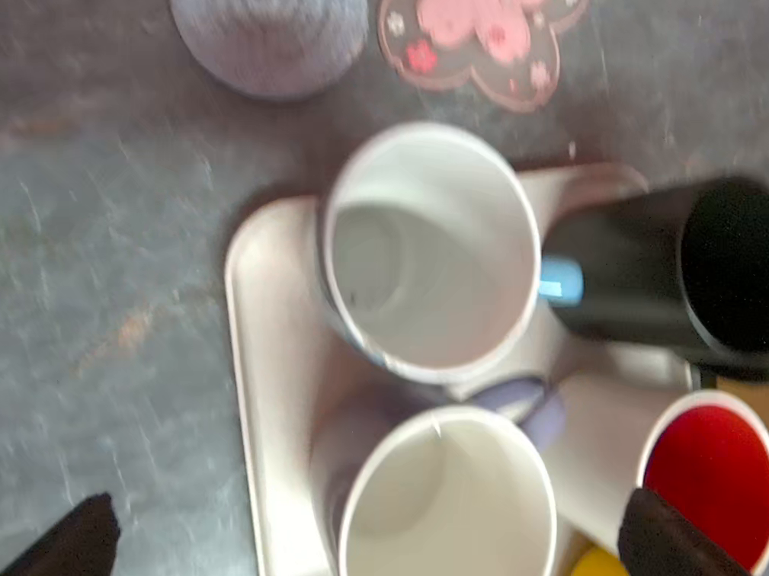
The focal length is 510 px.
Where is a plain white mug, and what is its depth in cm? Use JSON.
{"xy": [458, 277], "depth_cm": 22.4}
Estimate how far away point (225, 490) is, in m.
0.250
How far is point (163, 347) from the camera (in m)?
0.248
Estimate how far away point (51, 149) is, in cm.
24.2
